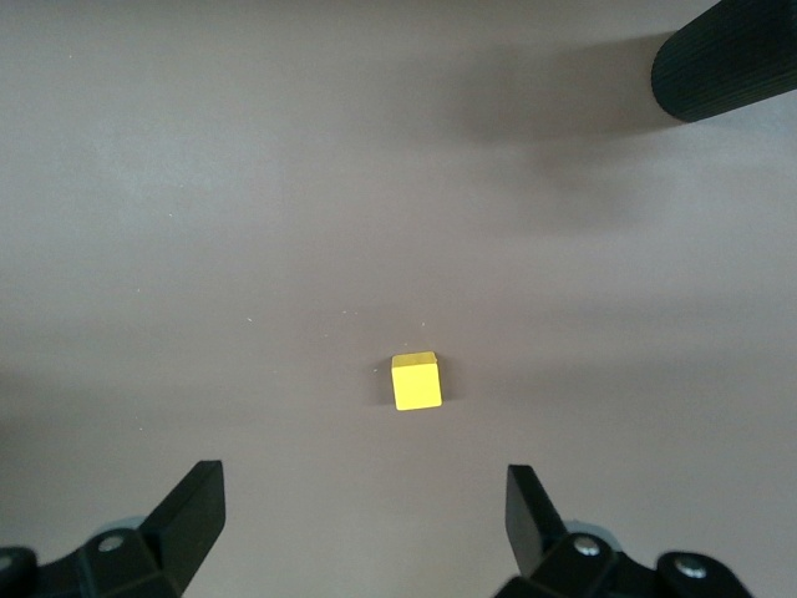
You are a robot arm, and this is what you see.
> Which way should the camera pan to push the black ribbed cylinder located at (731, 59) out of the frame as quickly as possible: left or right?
left
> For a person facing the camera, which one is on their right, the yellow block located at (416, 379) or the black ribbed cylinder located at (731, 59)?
the yellow block
